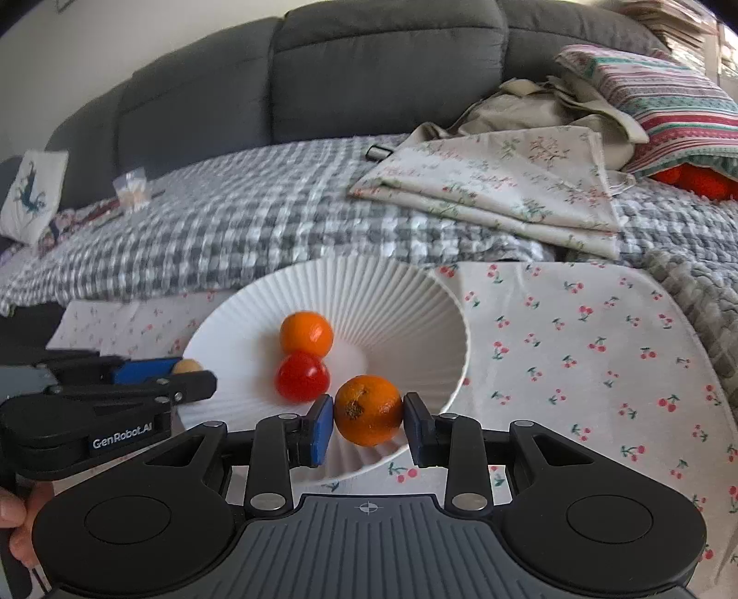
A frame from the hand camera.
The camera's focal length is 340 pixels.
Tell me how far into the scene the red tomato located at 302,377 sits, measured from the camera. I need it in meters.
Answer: About 0.225 m
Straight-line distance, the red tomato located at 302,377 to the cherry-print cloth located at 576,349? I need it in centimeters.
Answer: About 20.6 cm
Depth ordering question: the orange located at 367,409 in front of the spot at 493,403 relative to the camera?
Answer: Yes
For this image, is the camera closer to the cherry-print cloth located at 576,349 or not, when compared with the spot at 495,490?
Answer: No
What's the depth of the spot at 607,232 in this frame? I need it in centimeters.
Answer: About 29.2 cm
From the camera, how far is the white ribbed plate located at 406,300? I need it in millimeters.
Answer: About 274 mm
